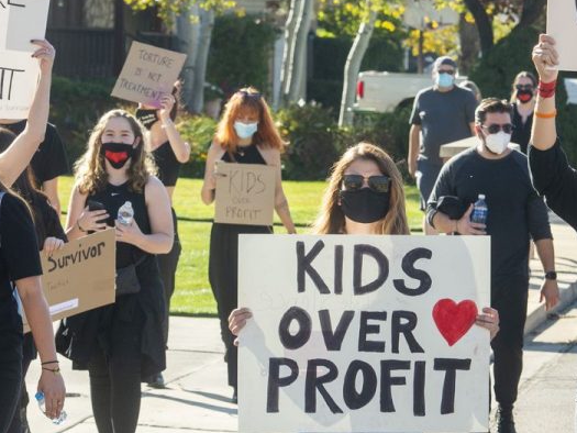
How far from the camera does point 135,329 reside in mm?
12850

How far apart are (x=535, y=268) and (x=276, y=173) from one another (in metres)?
9.69

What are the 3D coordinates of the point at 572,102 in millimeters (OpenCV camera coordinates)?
(5408, -2169, 51503)

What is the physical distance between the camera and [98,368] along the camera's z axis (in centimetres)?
1284

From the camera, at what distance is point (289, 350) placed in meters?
8.81

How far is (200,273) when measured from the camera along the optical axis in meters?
25.1

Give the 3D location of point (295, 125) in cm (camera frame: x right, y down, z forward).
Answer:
(11, -145, 4327)

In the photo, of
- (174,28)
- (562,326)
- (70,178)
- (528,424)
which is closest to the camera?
(528,424)

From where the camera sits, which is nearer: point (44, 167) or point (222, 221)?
point (44, 167)

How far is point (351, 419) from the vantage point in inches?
344

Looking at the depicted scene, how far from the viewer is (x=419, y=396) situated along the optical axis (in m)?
8.82

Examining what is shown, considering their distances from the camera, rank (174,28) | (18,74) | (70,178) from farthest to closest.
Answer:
1. (174,28)
2. (70,178)
3. (18,74)

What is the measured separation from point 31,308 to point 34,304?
22 mm

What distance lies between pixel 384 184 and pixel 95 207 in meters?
4.00

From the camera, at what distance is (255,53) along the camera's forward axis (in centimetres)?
6434

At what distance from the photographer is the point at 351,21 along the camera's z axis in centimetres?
7186

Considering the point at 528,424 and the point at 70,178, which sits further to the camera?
the point at 70,178

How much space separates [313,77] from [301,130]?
36427 mm

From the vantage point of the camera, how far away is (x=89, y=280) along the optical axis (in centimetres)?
1221

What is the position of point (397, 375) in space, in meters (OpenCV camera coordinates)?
(0.36, 0.52, 8.86)

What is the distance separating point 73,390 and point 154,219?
3.31 metres

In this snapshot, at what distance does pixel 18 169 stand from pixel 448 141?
44.6ft

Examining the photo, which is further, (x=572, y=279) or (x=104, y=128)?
(x=572, y=279)
